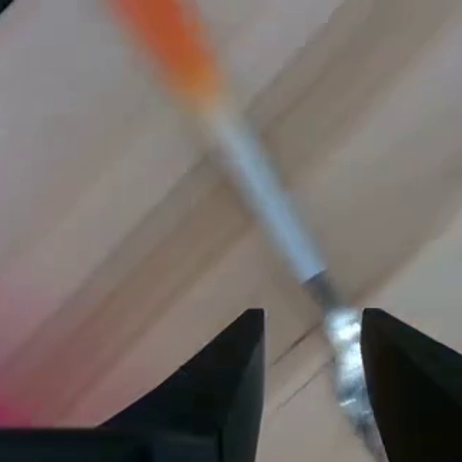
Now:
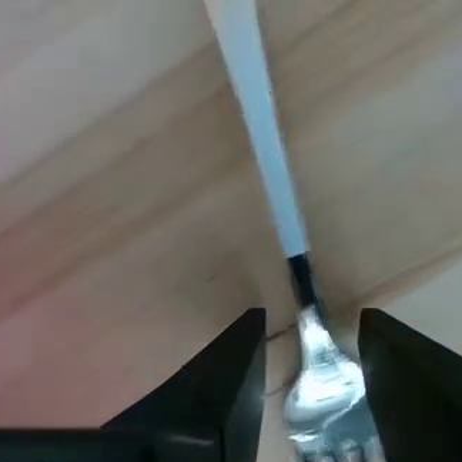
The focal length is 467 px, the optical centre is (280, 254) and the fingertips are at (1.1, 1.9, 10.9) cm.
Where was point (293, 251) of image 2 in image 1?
[308, 274]
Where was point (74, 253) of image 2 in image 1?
[155, 305]
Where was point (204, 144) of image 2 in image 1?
[227, 211]
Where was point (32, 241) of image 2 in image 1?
[126, 302]
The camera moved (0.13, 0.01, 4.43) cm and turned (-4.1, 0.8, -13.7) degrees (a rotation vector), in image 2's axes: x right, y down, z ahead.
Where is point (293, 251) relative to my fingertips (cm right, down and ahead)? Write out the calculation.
In image 1: (308, 274)
Lens distortion: small
Without the rotation = (308, 274) rotated by (4.1, -0.8, 13.7) degrees = (300, 246)
Parallax in x = 300 - 293 = 7 px, too small to triangulate
Depth ~ 10.7 cm
Right of the camera = (x - centre x) * depth / focal length = (293 - 280) * 10.7 / 467 = 0.3 cm
Down from the camera = (y - centre y) * depth / focal length = (251 - 254) * 10.7 / 467 = -0.1 cm
Offset = (right, down, depth) - fingertips = (0.3, -0.1, 10.7) - (1.1, 1.9, 10.9) = (-0.8, -2.0, -0.2) cm
Is that point where the fingertips would close? no
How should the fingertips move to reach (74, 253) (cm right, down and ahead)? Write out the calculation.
In image 1: (155, 305)
Lens distortion: small
Without the rotation = (155, 305) rotated by (4.1, -0.8, 13.7) degrees = (144, 240)
Parallax in x = 144 - 74 = 70 px
Pixels from centre = 144 - 280 = -136 px
Depth = (focal length * move right - pixels from centre * move ahead) / parallax = (467 * 0.13 - (-136) * 4.43) / 70 = (60.71 - (-602.48)) / 70 = 663.19 / 70 = 9.5 cm
Right of the camera = (x - centre x) * depth / focal length = (74 - 280) * 9.5 / 467 = -4.2 cm
Down from the camera = (y - centre y) * depth / focal length = (253 - 254) * 9.5 / 467 = 0.0 cm
Offset = (right, down, depth) - fingertips = (-4.2, 0.0, 9.5) - (1.1, 1.9, 10.9) = (-5.3, -1.9, -1.4) cm
Is that point where the fingertips would close? no
